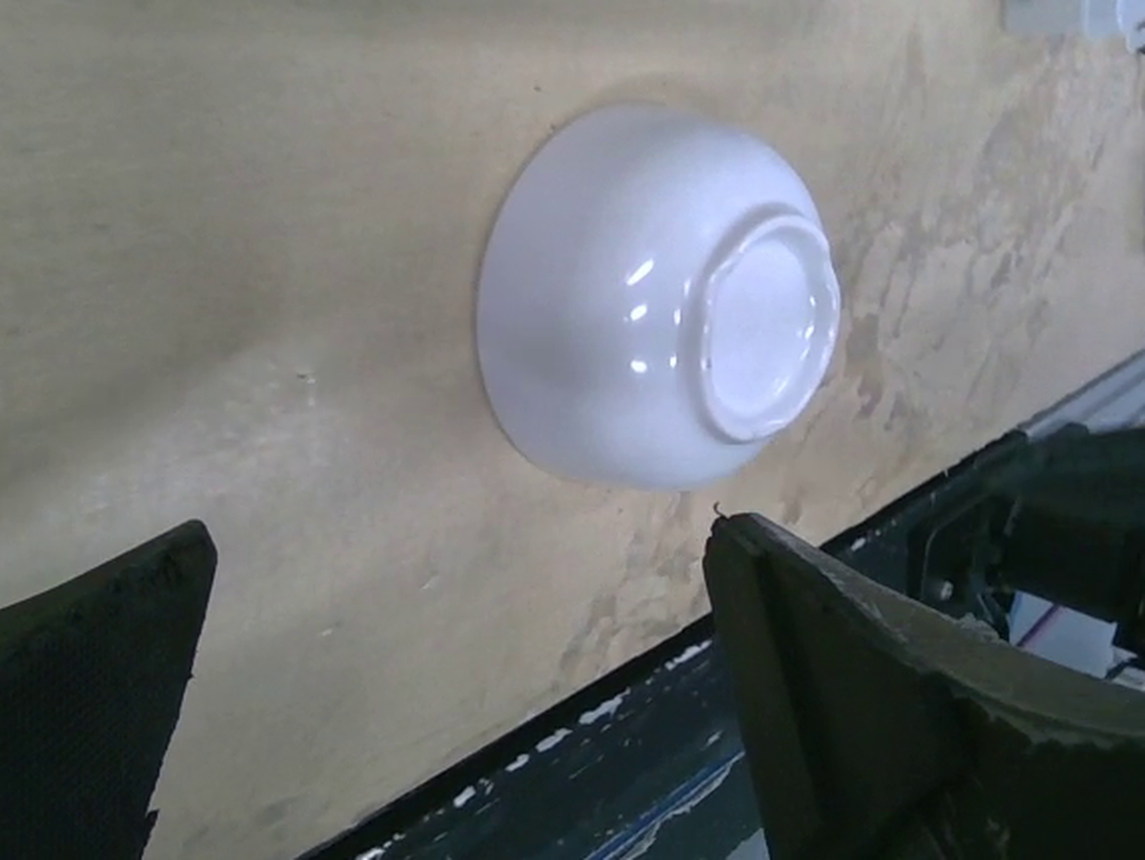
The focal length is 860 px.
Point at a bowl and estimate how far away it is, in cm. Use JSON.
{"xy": [657, 286], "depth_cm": 19.8}
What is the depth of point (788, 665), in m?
0.125
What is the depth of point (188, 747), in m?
0.197
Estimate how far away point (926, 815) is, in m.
0.083
